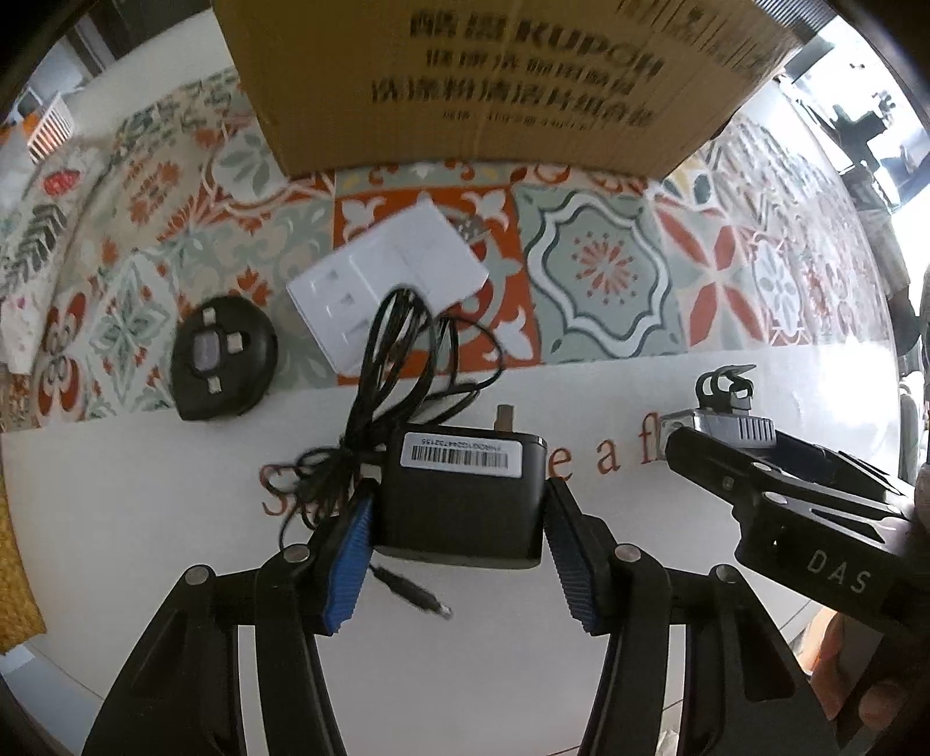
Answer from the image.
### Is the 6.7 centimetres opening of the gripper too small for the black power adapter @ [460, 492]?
No

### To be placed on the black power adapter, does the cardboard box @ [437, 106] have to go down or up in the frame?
Down

